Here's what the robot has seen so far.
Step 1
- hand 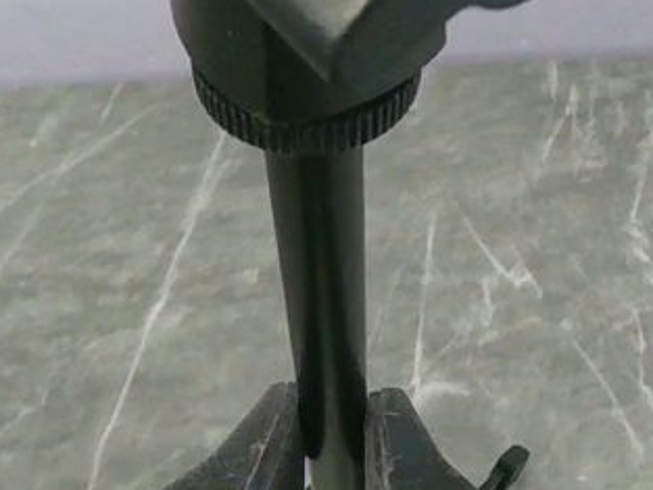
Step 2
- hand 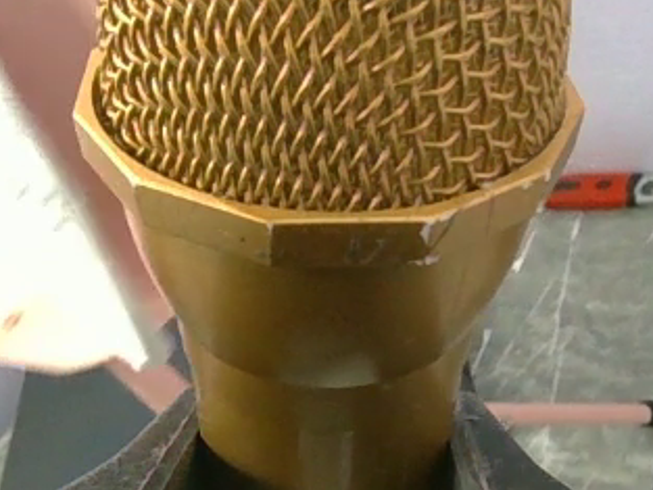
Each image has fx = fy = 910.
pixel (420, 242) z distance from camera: 85mm.
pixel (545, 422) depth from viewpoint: 645mm.
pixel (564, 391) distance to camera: 656mm.
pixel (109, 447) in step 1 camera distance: 360mm.
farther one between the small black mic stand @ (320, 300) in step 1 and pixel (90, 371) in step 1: Pixel (90, 371) in step 1.
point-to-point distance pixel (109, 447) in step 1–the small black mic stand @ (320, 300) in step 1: 271mm.
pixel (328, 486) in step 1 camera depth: 137mm.
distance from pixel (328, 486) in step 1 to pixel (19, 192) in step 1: 348mm.
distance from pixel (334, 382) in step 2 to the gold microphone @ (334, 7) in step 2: 40mm.
